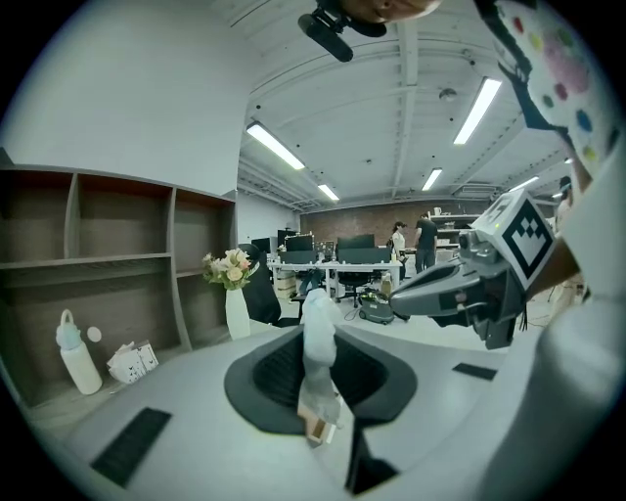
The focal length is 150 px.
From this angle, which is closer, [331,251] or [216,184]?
[216,184]

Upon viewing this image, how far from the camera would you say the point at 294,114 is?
1607 millimetres

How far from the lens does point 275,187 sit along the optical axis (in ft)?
12.837

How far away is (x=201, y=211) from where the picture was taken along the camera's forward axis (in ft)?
1.752

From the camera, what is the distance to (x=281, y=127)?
6.066 ft

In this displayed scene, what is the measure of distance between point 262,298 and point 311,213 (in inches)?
188.35

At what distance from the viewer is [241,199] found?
12.346ft

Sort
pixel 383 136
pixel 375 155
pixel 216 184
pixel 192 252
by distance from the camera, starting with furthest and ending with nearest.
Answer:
pixel 375 155
pixel 383 136
pixel 216 184
pixel 192 252

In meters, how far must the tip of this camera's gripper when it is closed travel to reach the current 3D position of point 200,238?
0.650

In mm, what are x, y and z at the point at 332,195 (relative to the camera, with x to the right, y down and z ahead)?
(545, -1597, 3996)

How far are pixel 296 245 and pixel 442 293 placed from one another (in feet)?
9.027

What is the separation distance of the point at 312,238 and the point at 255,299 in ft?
5.811

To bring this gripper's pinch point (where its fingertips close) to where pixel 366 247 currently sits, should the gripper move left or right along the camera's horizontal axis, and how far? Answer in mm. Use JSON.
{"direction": "right", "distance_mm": 847}

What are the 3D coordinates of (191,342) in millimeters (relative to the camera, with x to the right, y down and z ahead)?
(-464, 350, 411)

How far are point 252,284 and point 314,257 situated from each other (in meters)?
1.619

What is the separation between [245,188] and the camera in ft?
11.723

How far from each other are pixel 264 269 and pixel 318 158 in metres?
2.632

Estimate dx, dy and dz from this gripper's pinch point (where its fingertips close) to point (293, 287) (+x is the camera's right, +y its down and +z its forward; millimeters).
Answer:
(-443, 772, 3202)

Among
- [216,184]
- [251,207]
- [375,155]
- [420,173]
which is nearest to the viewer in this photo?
[216,184]

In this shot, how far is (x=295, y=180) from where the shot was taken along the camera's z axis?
3669 mm

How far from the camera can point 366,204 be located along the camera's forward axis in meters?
4.866

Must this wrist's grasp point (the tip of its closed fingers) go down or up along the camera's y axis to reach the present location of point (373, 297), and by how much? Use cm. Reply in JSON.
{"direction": "down", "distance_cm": 57.1}

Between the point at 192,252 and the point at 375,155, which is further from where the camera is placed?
the point at 375,155

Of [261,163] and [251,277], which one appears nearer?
[251,277]

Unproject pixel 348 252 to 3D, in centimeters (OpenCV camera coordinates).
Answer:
(59.0, 2.6, 237.6)

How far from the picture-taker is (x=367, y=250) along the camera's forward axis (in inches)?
87.55

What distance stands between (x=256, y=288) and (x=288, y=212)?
15.466 feet
